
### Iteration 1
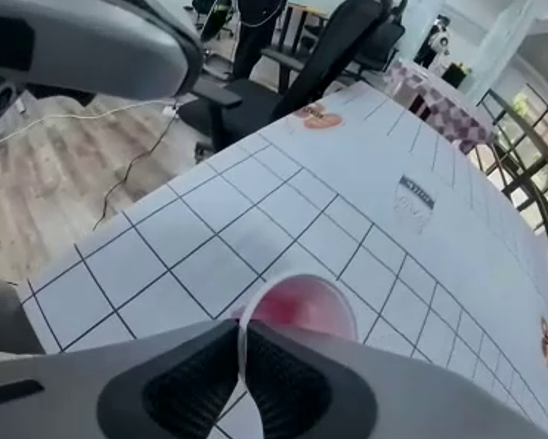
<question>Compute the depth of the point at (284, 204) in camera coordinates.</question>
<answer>31.5 centimetres.</answer>
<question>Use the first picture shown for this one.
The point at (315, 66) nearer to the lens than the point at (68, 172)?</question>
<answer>Yes.</answer>

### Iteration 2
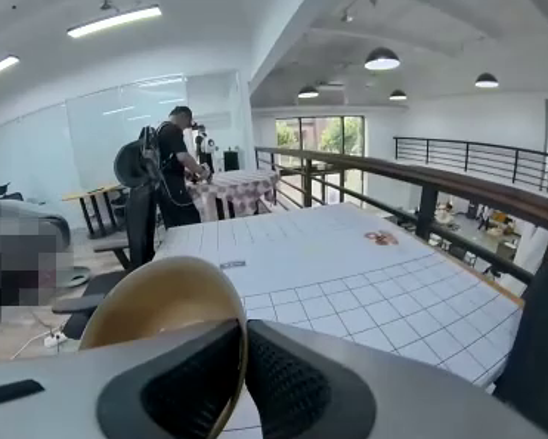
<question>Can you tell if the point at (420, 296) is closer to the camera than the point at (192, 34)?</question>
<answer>Yes.</answer>

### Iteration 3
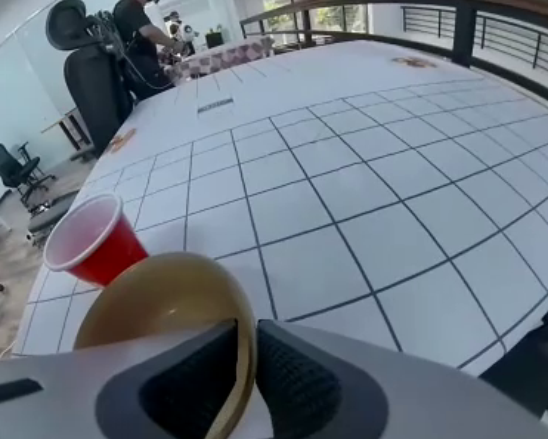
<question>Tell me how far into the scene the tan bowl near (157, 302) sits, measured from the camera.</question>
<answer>13.3 centimetres.</answer>

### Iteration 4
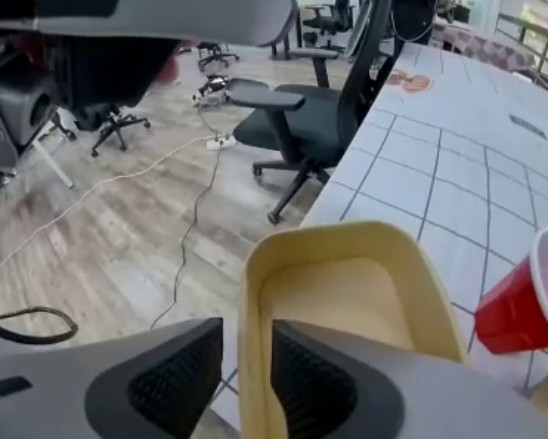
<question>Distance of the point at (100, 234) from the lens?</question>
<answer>122.9 centimetres.</answer>
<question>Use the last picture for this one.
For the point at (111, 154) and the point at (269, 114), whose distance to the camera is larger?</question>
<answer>The point at (111, 154).</answer>
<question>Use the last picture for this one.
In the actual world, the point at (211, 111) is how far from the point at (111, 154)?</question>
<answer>110.0 centimetres.</answer>
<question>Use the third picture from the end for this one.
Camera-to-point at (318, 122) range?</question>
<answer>647.3 centimetres.</answer>
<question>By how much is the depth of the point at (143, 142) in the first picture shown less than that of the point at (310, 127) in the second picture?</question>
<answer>520.7 centimetres.</answer>
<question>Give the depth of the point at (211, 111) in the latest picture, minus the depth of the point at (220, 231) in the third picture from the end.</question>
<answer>101.1 centimetres.</answer>
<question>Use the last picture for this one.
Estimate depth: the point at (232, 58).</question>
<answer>324.2 centimetres.</answer>
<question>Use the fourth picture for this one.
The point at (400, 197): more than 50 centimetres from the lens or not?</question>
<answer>No.</answer>
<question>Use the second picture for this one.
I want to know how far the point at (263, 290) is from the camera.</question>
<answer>60.9 centimetres.</answer>
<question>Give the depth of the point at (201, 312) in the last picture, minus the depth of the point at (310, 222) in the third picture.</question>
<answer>71.4 centimetres.</answer>
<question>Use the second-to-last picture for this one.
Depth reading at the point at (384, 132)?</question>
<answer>28.4 centimetres.</answer>
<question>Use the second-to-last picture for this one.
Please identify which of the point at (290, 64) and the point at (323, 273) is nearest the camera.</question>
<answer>The point at (323, 273).</answer>
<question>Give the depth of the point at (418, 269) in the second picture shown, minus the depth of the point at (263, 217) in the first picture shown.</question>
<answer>34.4 centimetres.</answer>
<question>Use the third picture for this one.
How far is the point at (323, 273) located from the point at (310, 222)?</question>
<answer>5.3 centimetres.</answer>
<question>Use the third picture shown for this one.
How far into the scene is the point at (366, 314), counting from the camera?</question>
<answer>14.1 centimetres.</answer>
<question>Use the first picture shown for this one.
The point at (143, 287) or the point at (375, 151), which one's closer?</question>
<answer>The point at (143, 287).</answer>
